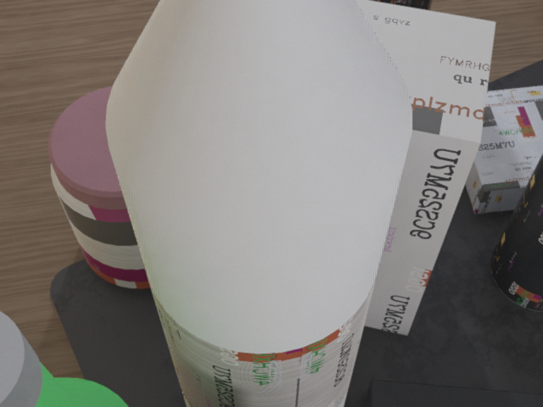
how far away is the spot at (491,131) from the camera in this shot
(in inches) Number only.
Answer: 18.7
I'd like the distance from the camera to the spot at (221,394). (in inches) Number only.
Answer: 12.0
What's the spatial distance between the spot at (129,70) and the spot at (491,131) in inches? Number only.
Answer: 12.7
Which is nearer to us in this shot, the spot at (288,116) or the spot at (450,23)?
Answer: spot at (288,116)
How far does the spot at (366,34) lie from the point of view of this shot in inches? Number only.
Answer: 7.5
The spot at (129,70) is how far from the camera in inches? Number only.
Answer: 8.0
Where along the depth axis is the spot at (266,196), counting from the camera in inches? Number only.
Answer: 7.4
